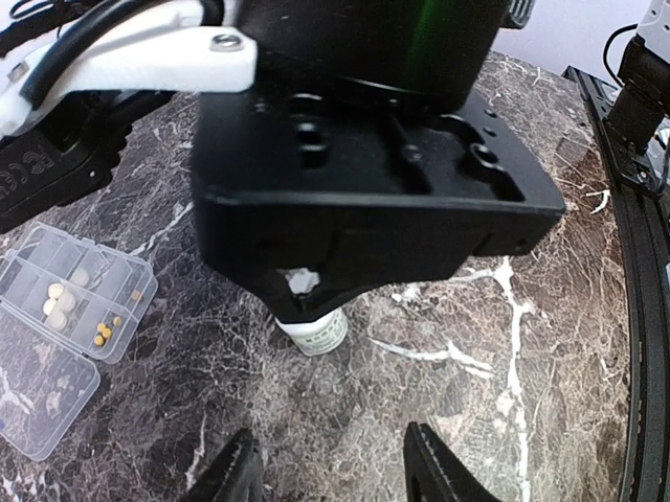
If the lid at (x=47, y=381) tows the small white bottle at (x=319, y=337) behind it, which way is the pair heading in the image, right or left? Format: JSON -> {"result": "left"}
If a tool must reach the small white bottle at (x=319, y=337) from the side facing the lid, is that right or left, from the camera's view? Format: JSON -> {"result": "left"}
